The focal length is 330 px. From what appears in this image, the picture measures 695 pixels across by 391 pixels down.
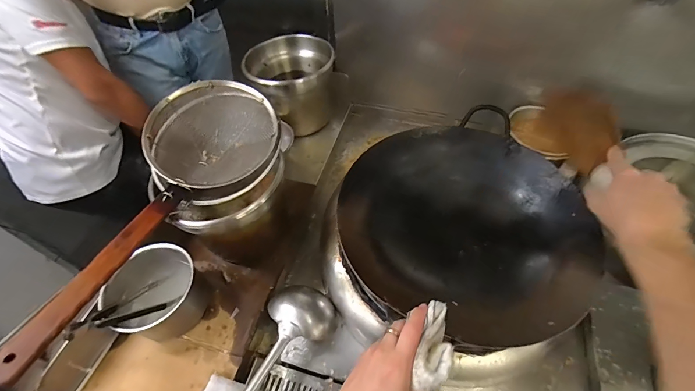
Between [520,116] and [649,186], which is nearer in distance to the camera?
[649,186]

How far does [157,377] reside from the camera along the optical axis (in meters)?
0.564

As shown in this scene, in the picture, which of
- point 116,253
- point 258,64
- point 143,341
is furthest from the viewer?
point 258,64

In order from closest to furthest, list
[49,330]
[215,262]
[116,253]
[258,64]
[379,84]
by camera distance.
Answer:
[49,330] < [116,253] < [215,262] < [258,64] < [379,84]

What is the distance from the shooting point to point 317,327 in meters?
0.611

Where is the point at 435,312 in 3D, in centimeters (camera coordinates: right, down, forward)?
(9.8, 13.1, 36.9)

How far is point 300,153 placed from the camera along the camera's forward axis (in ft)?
2.792

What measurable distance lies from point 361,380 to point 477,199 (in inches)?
17.72

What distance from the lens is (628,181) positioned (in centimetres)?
40.3

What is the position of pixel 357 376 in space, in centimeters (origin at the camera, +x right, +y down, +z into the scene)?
(1.1, 19.1, 34.8)

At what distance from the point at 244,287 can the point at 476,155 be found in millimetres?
538

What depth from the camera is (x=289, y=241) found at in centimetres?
76.8

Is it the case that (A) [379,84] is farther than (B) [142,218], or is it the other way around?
(A) [379,84]

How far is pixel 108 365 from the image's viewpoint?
572 millimetres

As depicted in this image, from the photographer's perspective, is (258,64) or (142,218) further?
(258,64)

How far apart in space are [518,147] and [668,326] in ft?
1.339

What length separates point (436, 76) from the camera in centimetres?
95.6

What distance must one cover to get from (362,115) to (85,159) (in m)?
0.760

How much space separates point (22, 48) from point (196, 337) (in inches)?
28.66

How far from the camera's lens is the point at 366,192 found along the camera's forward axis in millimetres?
631

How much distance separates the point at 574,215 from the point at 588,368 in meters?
0.273

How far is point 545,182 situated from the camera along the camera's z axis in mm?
619

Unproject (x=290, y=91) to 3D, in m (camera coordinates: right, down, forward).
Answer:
(-0.142, -0.262, 0.827)
